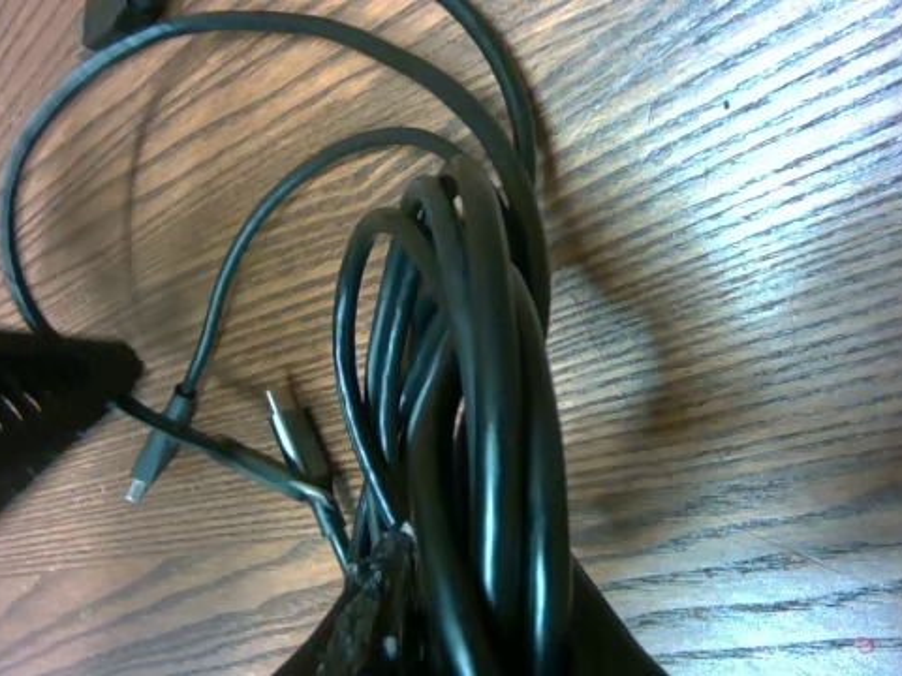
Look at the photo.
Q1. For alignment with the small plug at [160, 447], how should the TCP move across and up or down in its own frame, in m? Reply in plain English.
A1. The in-plane displacement from the gripper axis to the small plug at [160, 447] amounts to 0.107 m to the left and 0.045 m down.

